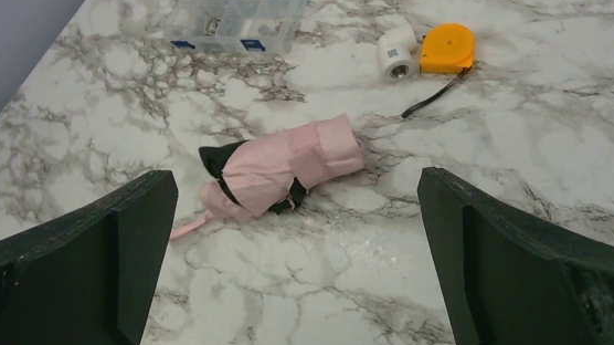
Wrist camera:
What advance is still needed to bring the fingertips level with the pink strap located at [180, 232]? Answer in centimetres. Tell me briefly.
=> About 14.6 centimetres along the axis.
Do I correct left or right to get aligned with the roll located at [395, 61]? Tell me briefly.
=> I'm going with right.
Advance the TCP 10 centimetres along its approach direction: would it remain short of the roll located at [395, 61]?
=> Yes.
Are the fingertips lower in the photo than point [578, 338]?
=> No.
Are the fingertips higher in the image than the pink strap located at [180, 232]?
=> Yes.
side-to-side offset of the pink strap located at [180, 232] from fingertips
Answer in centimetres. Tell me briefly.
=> 14.9 centimetres to the left or so.
